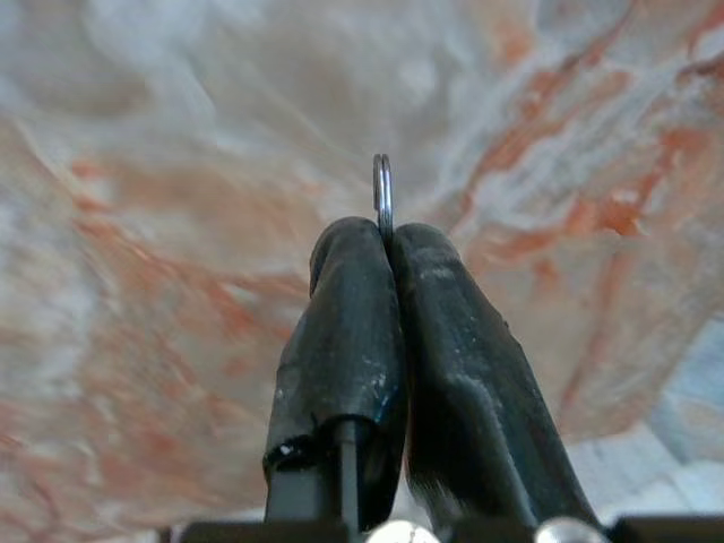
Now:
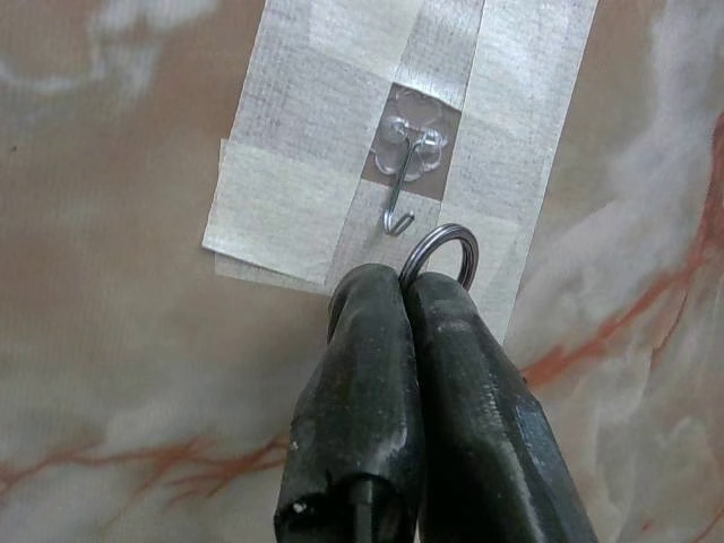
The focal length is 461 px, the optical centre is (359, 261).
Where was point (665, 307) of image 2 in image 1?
out of view
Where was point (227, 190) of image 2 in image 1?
out of view
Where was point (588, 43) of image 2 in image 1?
out of view
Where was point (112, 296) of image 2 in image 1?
out of view
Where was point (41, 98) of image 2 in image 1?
out of view
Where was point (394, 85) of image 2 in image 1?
out of view
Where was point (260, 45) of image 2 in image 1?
out of view
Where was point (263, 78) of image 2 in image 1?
out of view
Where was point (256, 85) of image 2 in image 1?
out of view
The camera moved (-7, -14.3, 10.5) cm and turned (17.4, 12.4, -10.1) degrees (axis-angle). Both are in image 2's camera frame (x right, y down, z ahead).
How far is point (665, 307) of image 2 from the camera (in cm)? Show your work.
Match in image 1: out of view, so can't triangulate
Depth by eye ~ 18.6 cm
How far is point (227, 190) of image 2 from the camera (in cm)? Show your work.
Match in image 1: out of view, so can't triangulate
Depth by eye ~ 11.2 cm
